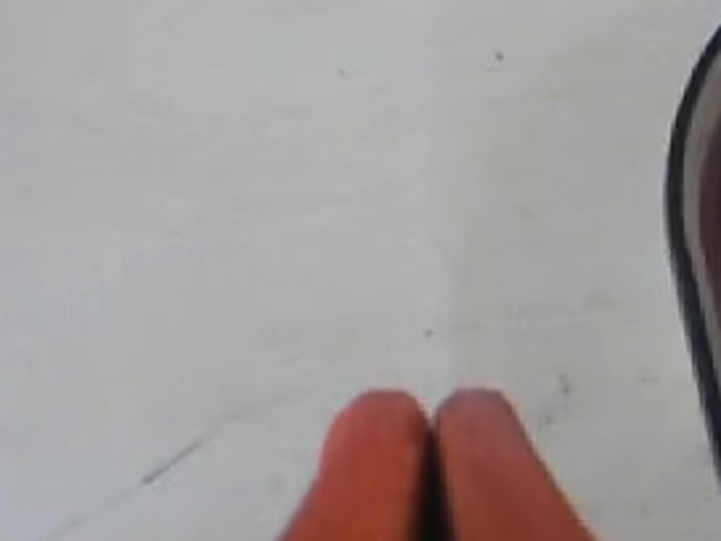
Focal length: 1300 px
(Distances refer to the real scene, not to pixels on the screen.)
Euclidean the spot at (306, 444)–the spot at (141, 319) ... 3.8 centimeters
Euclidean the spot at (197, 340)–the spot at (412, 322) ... 3.9 centimeters
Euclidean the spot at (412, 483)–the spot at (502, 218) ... 14.1 centimeters
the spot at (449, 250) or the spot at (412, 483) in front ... the spot at (412, 483)
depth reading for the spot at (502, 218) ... 23.6 centimeters
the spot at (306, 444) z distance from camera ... 23.3 centimeters
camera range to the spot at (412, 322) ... 23.4 centimeters
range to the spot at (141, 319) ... 24.1 centimeters
